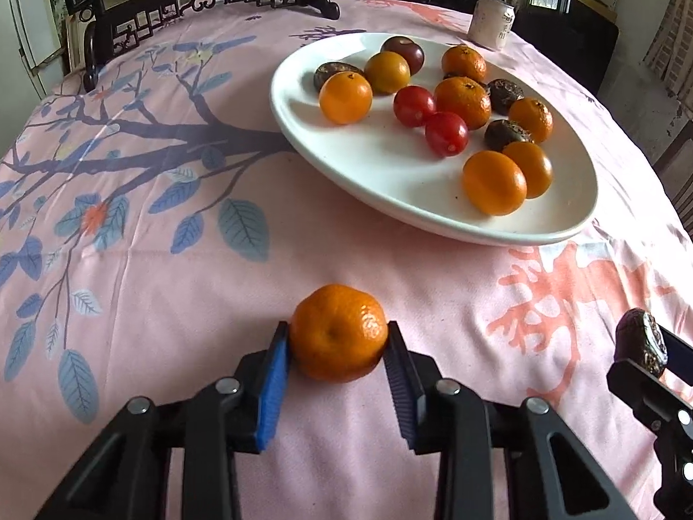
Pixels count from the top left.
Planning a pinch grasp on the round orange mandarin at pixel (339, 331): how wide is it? 1.4 inches
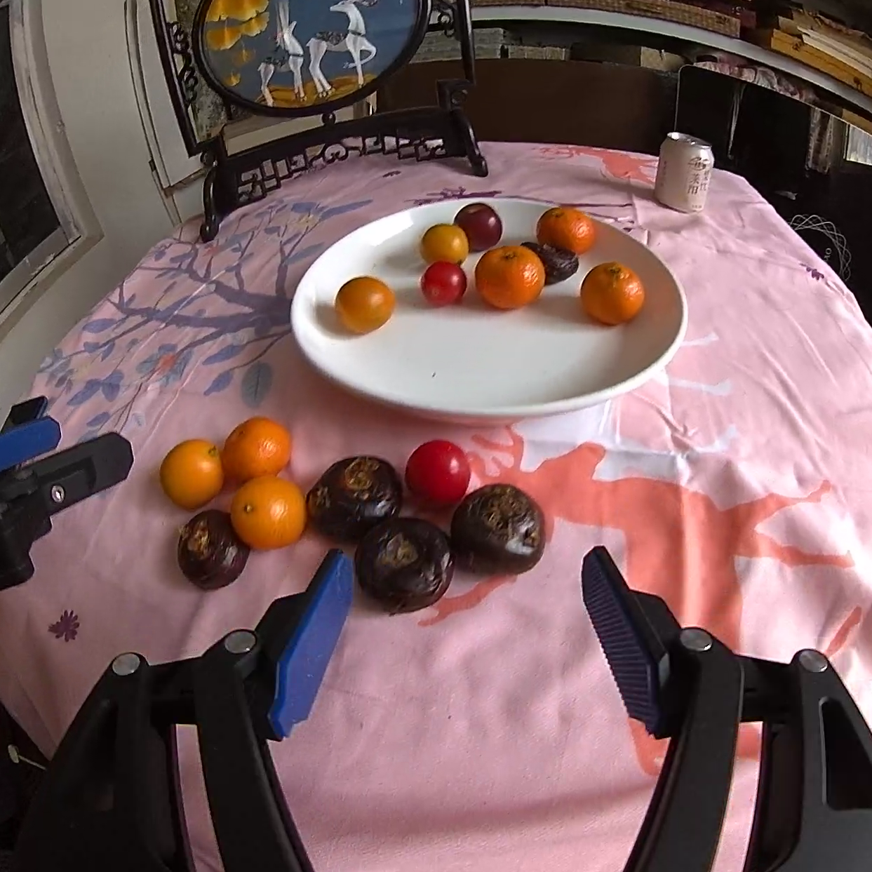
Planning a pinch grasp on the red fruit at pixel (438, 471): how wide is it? 1.2 inches
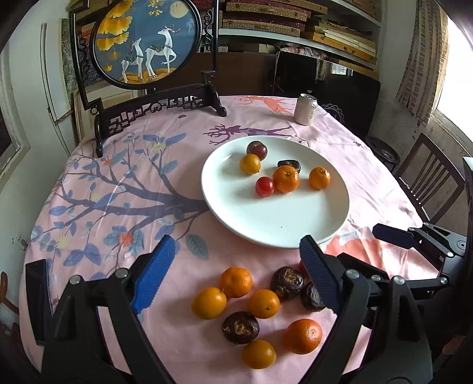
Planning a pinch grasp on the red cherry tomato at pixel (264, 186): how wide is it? 1.2 inches
